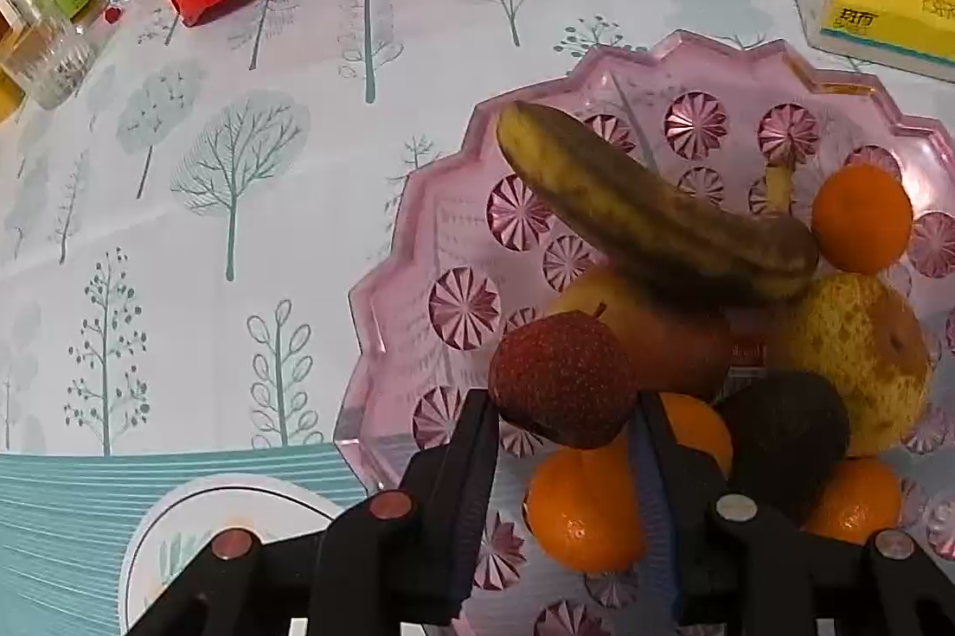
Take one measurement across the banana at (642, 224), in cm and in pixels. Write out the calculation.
Real size ≈ 2.9 cm
Edges: (622, 268), (663, 180)
Size in the image = √((663 − 622)² + (268 − 180)²) = 97 px
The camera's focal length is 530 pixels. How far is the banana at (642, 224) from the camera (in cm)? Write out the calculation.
Depth = focal length × real size / size in the image = 530 × 2.9 / 97 = 15.8 cm
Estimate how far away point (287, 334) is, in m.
0.228
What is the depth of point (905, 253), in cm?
20.1
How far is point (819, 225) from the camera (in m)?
0.191
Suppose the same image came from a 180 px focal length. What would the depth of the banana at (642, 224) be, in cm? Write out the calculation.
Depth = focal length × real size / size in the image = 180 × 2.9 / 97 = 5.4 cm
